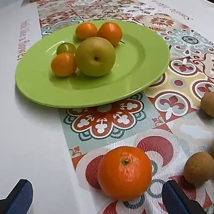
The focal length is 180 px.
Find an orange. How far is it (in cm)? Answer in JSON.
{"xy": [125, 173], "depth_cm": 11.7}
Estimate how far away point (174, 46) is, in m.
0.248
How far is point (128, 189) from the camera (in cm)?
11.7
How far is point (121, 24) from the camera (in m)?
0.272
